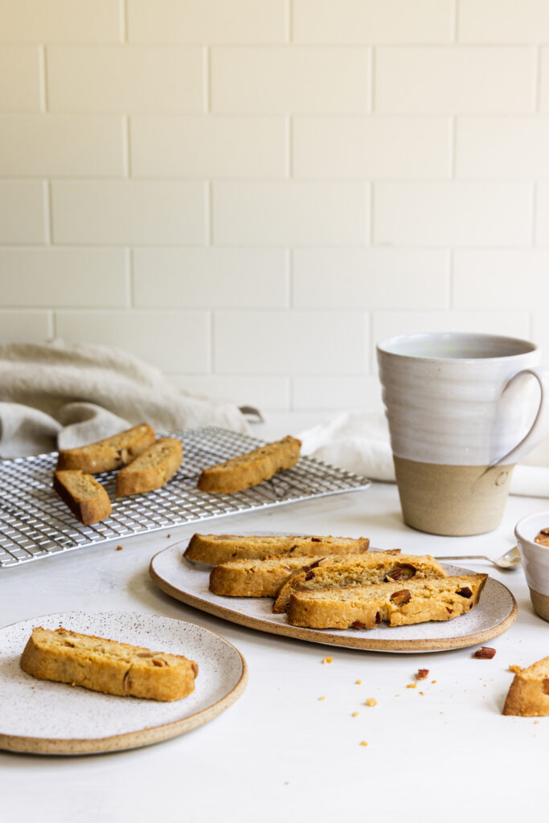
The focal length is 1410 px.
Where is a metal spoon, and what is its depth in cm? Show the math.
Location: (499, 562)
Edges: (435, 558), (521, 558)
Size in the image = 521 - 435 = 86 px
True size: about 5.9 cm
Depth = focal length * true size / size in the image = 1410 * 5.9 / 86 = 96.7 cm
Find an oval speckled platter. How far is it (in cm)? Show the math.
Location: (371, 639)
Edges: (157, 584), (507, 628)
Size in the image = sqrt((507 - 157)^2 + (628 - 584)^2) = 353 px
True size: about 21.2 cm
Depth = focal length * true size / size in the image = 1410 * 21.2 / 353 = 84.7 cm
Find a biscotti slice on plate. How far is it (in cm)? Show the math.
Location: (386, 603)
Edges: (287, 614), (480, 592)
Size in the image = sqrt((480 - 287)^2 + (614 - 592)^2) = 194 px
True size: about 11.5 cm
Depth = focal length * true size / size in the image = 1410 * 11.5 / 194 = 83.6 cm
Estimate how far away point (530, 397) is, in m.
0.98
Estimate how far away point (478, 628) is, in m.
0.83
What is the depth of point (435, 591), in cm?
84.4
